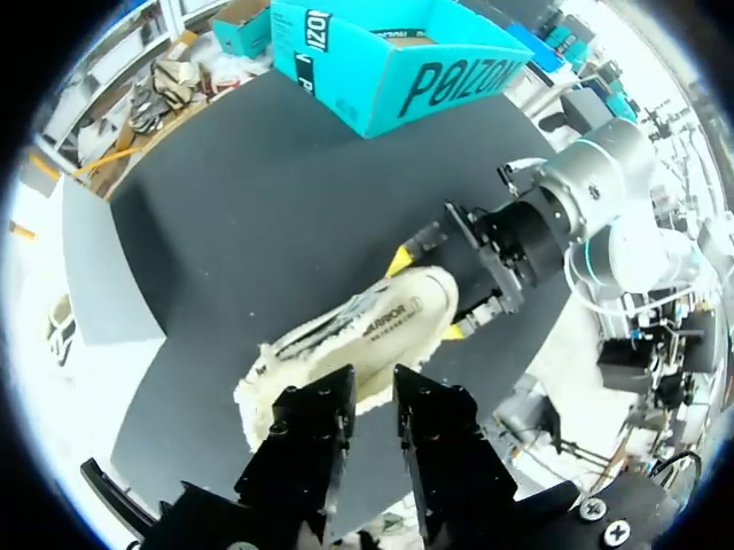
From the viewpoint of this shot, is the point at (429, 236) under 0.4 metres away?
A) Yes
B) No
A) Yes
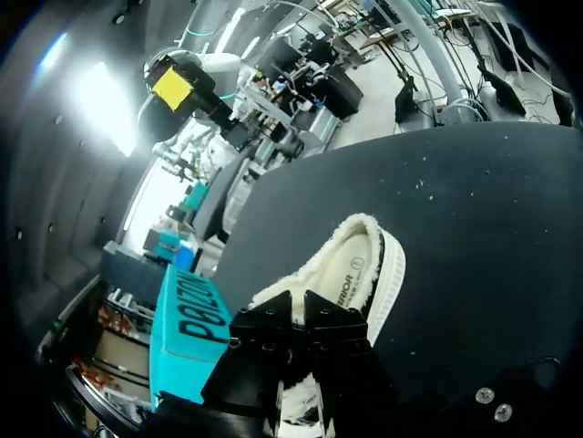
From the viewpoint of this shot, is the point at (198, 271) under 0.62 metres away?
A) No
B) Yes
A) No
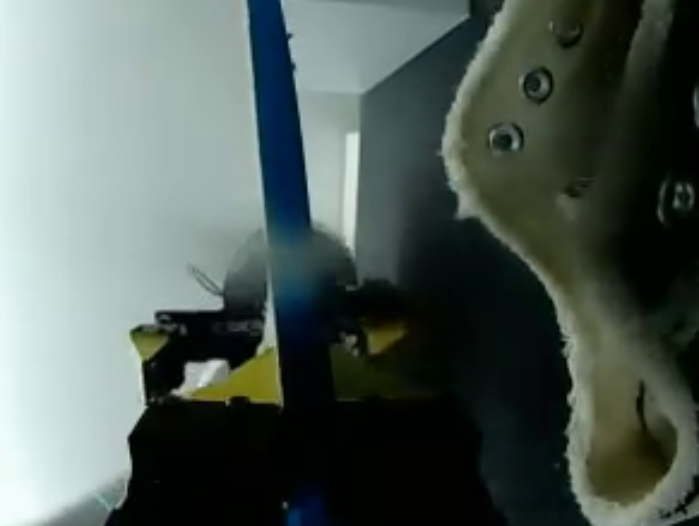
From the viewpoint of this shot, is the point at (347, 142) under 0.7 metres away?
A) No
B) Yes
A) No
